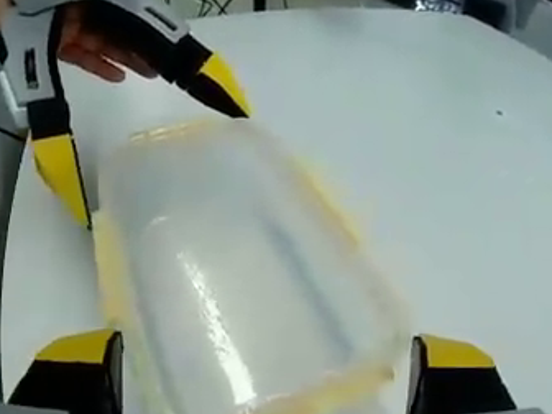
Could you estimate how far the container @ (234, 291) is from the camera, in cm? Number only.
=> 19.1
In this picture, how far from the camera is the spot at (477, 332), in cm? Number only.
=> 19.5
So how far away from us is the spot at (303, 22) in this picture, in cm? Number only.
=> 61.3
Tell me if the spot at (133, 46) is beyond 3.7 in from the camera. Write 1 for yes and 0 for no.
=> 1
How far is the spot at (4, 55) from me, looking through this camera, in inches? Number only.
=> 5.5
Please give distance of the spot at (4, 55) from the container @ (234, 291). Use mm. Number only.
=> 194
